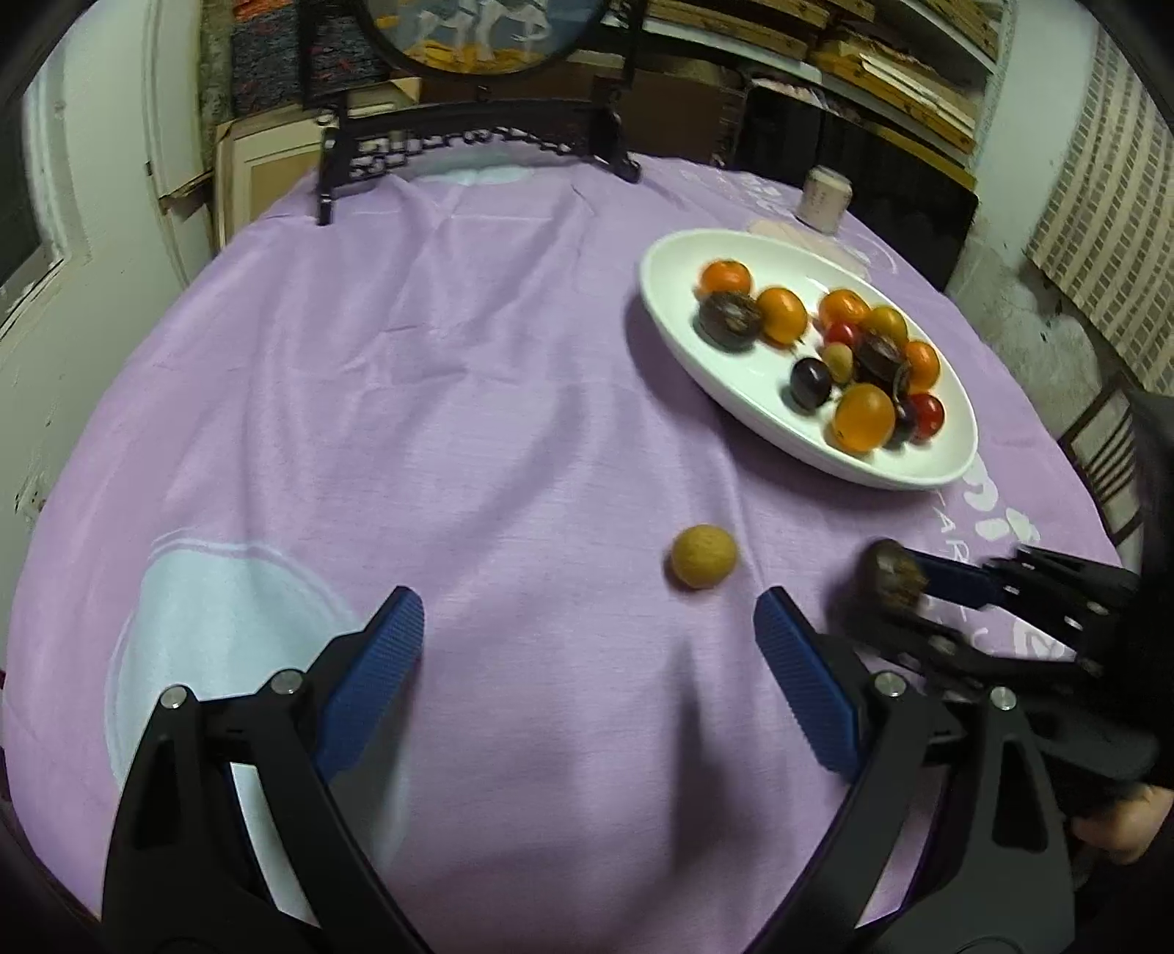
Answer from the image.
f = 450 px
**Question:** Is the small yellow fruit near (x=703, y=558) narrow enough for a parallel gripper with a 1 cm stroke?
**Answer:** No

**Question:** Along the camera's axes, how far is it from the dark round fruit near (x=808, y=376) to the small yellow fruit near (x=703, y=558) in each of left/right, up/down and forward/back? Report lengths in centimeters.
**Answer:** Left by 7.8 cm, down by 8.2 cm, back by 6.3 cm

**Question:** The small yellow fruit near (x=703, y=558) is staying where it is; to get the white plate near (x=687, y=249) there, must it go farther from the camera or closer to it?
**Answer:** Closer

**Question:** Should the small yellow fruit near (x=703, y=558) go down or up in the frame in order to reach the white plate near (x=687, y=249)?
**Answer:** Up

